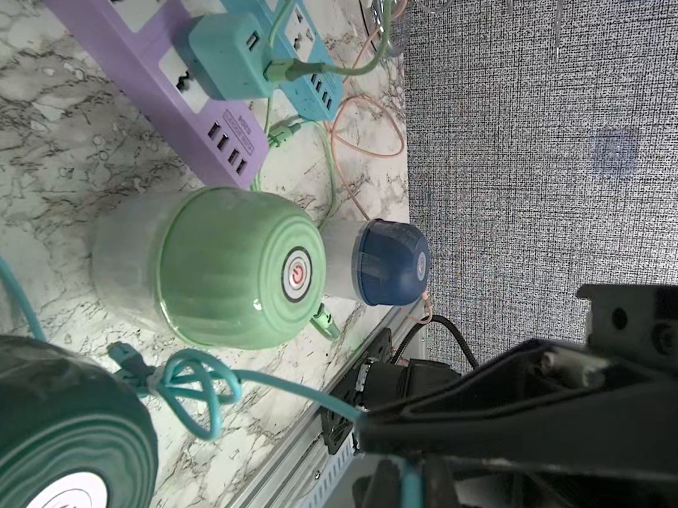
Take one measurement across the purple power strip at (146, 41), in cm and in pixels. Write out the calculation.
True size ≈ 5.6 cm
Edge pixels: (107, 75), (186, 9)
Size in the image = √((186 - 107)² + (75 - 9)²) = 103 px
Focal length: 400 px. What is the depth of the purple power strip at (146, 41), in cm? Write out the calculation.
Depth = focal length × true size / size in the image = 400 × 5.6 / 103 = 21.7 cm
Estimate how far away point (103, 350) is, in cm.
23.8
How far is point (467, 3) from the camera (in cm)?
64.6
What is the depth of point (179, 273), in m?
0.19
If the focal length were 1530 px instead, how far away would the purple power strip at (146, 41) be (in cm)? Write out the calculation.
Depth = focal length × true size / size in the image = 1530 × 5.6 / 103 = 83.2 cm
